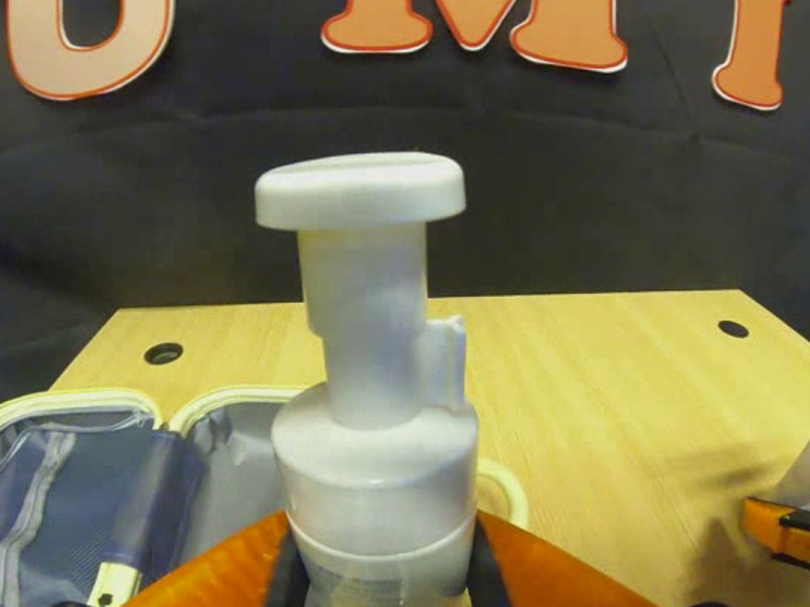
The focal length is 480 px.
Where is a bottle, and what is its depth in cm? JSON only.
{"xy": [372, 434], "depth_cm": 9.5}
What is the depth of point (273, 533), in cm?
12.1
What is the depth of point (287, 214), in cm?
7.9
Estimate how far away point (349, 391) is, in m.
0.093
